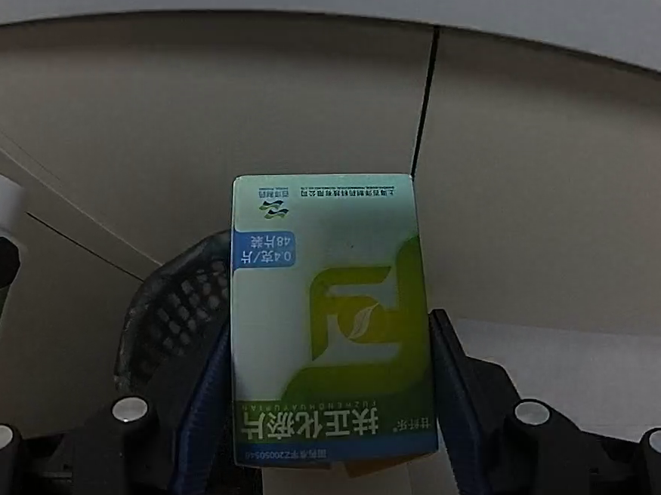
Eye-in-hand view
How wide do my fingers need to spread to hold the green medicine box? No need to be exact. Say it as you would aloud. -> Five centimetres.
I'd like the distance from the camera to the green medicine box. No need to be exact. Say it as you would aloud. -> Eleven centimetres.
